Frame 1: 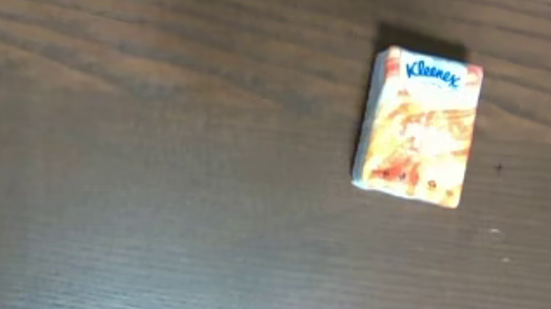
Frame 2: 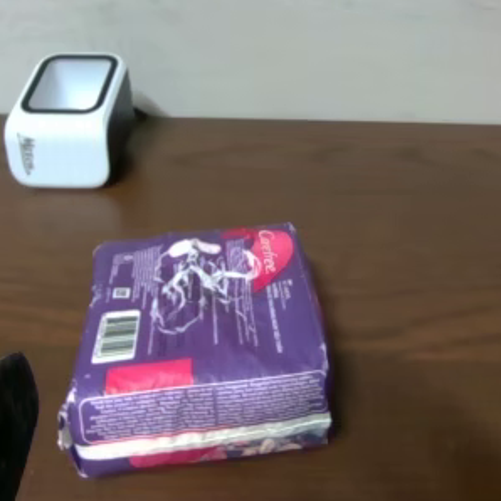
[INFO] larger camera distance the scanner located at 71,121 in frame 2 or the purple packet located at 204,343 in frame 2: the scanner
